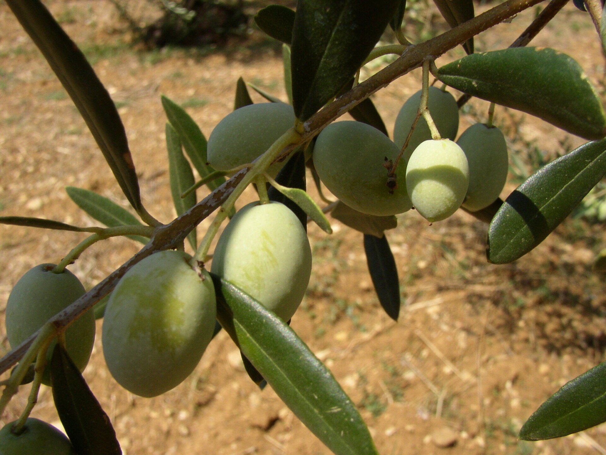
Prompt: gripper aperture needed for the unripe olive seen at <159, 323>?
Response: Around 0.7 inches

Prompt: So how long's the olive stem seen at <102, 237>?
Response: Around 0.8 inches

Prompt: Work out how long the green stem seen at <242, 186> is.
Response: Around 1.1 inches

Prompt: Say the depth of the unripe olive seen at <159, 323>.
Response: Around 4.1 inches

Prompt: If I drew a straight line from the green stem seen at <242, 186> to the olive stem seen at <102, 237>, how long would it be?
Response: Around 1.2 inches

